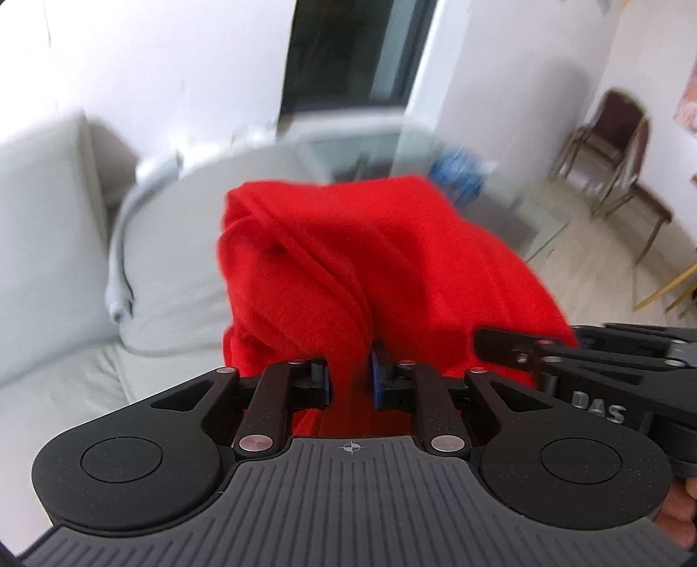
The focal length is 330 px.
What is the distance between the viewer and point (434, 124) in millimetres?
910

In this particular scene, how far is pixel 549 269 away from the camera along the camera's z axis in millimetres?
1421

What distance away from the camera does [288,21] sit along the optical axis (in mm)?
402

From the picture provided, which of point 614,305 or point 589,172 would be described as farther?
point 589,172

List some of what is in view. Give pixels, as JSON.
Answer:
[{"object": "pale sofa", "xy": [52, 244]}, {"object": "red garment", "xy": [348, 261]}]

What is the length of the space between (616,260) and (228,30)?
7.722 feet

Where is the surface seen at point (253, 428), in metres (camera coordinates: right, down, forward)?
(-0.024, 0.035, 0.066)

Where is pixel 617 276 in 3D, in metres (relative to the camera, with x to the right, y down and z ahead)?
(1.612, 0.006, 1.560)

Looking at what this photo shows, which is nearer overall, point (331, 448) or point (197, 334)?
point (331, 448)

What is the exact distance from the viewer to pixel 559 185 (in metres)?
2.280

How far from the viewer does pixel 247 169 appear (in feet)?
1.066

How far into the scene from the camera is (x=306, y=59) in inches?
20.90

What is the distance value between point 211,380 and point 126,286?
0.901 feet

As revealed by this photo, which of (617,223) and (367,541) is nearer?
(367,541)

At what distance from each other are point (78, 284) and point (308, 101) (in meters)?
0.545

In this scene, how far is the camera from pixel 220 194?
0.306m

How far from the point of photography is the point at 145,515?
3.5cm

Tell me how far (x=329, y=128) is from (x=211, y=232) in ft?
1.535
